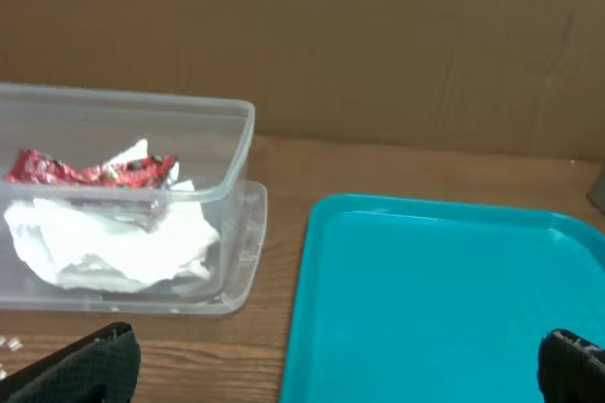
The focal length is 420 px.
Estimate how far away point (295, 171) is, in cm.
52.4
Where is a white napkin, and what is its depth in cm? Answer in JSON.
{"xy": [85, 249], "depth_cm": 29.4}
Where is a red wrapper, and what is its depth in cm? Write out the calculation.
Location: (36, 169)
Endpoints: (13, 166), (168, 172)
Size in pixels = sqrt((168 - 13)^2 + (172 - 166)^2) = 155 px
Real size ≈ 12.4 cm
Depth = focal length * real size / size in pixels = 420 * 12.4 / 155 = 33.6 cm
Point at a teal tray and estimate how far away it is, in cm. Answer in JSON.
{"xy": [441, 282], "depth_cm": 37.0}
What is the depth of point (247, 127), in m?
0.35
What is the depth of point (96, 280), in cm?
30.1
